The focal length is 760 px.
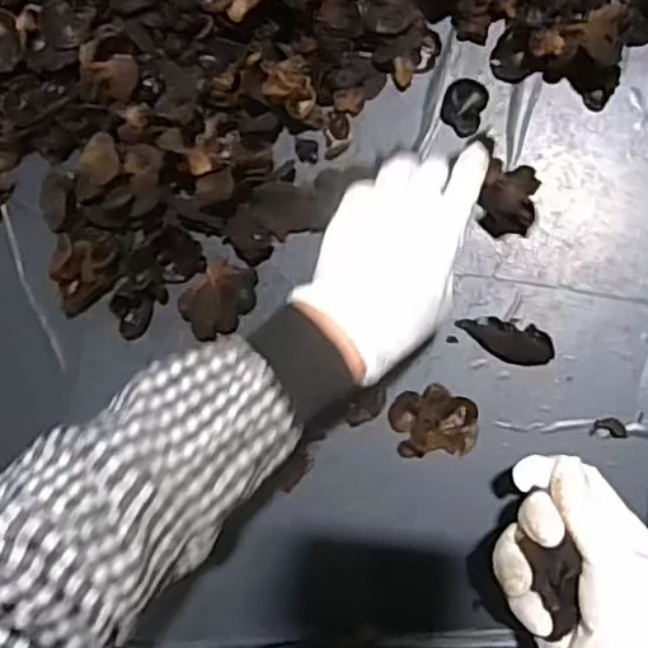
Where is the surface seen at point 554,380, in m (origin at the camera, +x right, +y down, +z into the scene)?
(0.153, 0.037, 0.495)

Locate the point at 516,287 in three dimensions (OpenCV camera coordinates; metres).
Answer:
(0.130, -0.025, 0.500)

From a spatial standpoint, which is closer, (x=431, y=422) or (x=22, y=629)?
(x=22, y=629)

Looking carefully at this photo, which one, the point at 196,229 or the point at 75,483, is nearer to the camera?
the point at 75,483

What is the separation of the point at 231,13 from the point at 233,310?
196mm

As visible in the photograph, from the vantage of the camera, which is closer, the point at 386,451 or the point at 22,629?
the point at 22,629

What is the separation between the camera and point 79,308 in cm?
55.0

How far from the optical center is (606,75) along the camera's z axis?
0.476 m

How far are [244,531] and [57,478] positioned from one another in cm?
18.7

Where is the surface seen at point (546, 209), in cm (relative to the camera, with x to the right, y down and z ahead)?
(15.1, -7.8, 49.7)

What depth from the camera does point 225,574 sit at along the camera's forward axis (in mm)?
531

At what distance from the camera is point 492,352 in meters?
0.495

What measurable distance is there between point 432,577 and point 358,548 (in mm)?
52

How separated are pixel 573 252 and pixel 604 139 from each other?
80mm

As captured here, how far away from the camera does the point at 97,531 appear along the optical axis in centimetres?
35.3

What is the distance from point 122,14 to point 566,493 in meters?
0.419

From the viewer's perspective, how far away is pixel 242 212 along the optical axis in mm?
524

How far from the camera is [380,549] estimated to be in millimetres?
519

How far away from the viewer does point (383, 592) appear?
0.516m

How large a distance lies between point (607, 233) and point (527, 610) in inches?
9.40

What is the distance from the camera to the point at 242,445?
37.4 cm
